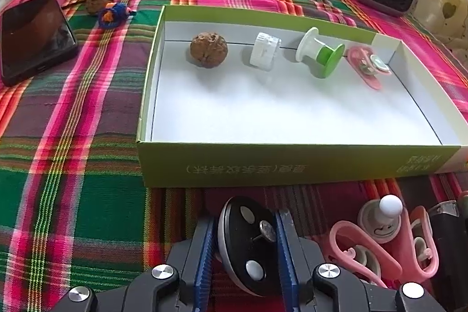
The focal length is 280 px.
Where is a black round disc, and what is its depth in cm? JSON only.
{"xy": [251, 258], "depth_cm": 10.6}
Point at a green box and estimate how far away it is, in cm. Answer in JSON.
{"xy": [289, 166], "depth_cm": 13.7}
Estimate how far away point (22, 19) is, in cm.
20.6
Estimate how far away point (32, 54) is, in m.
0.18
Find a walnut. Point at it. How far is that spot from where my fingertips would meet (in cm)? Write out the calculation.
Where the fingertips would meet: pixel (243, 219), depth ≈ 13.1 cm
Walnut: pixel (209, 49), depth ≈ 19.1 cm
Ahead = object depth − fingertip depth = 19.1 − 13.1 = 6.0 cm
Right of the fingertips ≈ -2.5 cm
Down from the fingertips ≈ -10.5 cm
Total distance = √(ahead² + right² + down²) = √(6.0² + (-2.5)² + (-10.5)²) = 12.3 cm
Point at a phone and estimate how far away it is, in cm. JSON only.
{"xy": [36, 39], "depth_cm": 19.0}
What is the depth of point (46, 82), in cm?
17.1
